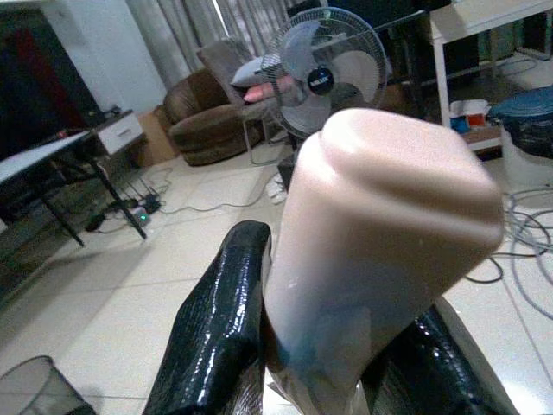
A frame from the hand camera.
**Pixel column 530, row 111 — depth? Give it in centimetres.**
Roughly 111.1 cm.

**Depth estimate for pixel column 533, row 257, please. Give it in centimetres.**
101.5 cm.

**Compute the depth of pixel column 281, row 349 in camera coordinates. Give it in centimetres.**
Around 6.5 cm.

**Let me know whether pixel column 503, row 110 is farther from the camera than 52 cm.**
yes

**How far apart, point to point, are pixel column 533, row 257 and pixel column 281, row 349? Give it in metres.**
It's about 1.210 m.

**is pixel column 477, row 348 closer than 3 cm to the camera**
no

